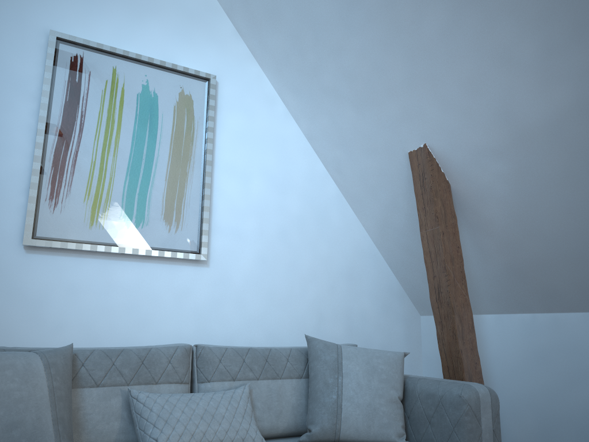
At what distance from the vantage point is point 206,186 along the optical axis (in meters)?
3.08

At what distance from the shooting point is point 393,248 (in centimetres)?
360

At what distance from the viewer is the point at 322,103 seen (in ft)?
10.7

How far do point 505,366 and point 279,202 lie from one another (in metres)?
1.76

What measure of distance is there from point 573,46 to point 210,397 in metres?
2.06

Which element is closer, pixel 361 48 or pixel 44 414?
pixel 44 414

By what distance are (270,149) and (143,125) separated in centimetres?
85

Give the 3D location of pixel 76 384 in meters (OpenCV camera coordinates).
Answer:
(-0.84, 0.63, 1.97)

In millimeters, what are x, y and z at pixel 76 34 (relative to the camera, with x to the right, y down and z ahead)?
(-1229, -1051, 2880)

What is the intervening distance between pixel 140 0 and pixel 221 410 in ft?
8.02

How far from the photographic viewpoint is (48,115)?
2.69 meters

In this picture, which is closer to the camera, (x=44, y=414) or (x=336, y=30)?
(x=44, y=414)

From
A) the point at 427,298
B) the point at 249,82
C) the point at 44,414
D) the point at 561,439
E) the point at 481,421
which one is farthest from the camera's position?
the point at 427,298

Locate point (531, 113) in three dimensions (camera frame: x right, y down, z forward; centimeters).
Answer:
(109, -50, 236)

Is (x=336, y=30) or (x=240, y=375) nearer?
(x=240, y=375)

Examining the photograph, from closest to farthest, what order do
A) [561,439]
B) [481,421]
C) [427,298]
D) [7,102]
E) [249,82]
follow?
[481,421]
[7,102]
[561,439]
[249,82]
[427,298]

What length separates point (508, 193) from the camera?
8.83 ft

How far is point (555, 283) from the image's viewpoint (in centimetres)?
281

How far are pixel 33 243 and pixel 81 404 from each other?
0.97 meters

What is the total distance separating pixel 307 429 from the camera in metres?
2.34

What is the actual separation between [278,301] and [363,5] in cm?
180

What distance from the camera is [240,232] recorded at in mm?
3188

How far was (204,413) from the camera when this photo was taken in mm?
2009
